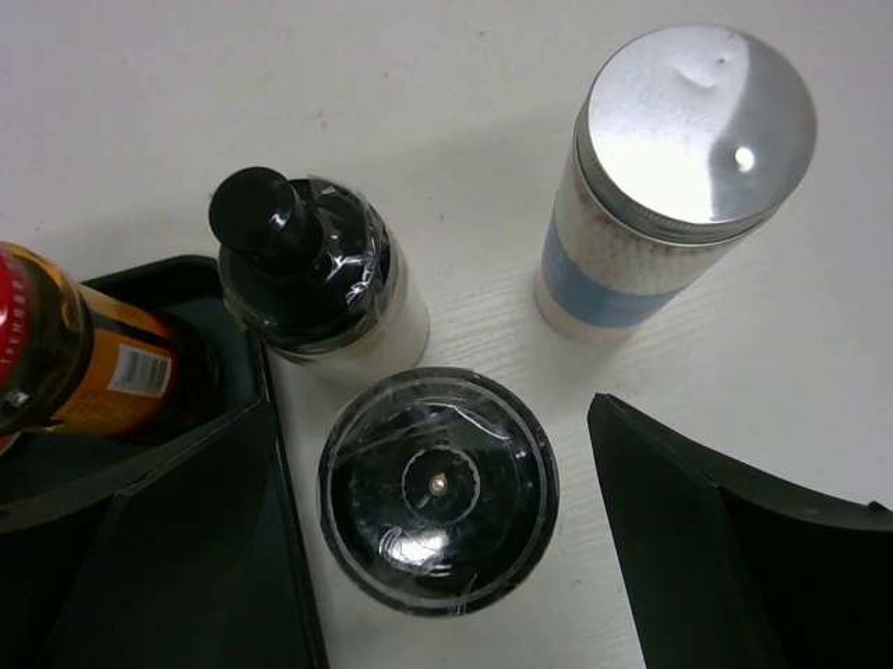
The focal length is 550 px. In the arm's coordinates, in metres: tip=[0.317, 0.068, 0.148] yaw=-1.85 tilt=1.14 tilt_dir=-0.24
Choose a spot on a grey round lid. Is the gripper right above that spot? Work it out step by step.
Grey round lid: pixel (695, 124)
Going straight down, the gripper lands at: (430, 410)
Offset right in the picture ≈ 0.070 m
Offset up in the picture ≈ 0.066 m
Picture right, in the arm's axes = (cos(yaw), sin(yaw)) = (cos(-1.85), sin(-1.85)) = (-0.276, -0.961)
Picture up, in the arm's axes = (-sin(yaw), cos(yaw)) = (0.961, -0.276)
Move = offset right * picture right + offset up * picture up = 0.070 * (-0.276, -0.961) + 0.066 * (0.961, -0.276) = (0.044, -0.085) m
Target = tip + move = (0.317, 0.068) + (0.044, -0.085) = (0.361, -0.017) m
Length of the move = sqrt(0.044^2 + (-0.085)^2) = 0.096 m
Lined up (within 0.02 m)? 0.096 >= 0.02, so no
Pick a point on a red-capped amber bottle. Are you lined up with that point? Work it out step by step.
Red-capped amber bottle: pixel (91, 363)
Going straight down, the gripper lands at: (430, 410)
Offset right in the picture ≈ -0.124 m
Offset up in the picture ≈ 0.023 m
Picture right, in the arm's axes = (cos(yaw), sin(yaw)) = (cos(-1.85), sin(-1.85)) = (-0.276, -0.961)
Picture up, in the arm's axes = (-sin(yaw), cos(yaw)) = (0.961, -0.276)
Move = offset right * picture right + offset up * picture up = -0.124 * (-0.276, -0.961) + 0.023 * (0.961, -0.276) = (0.056, 0.113) m
Target = tip + move = (0.317, 0.068) + (0.056, 0.113) = (0.373, 0.181) m
Length of the move = sqrt(0.056^2 + 0.113^2) = 0.126 m
Lined up (within 0.02 m)? 0.126 >= 0.02, so no
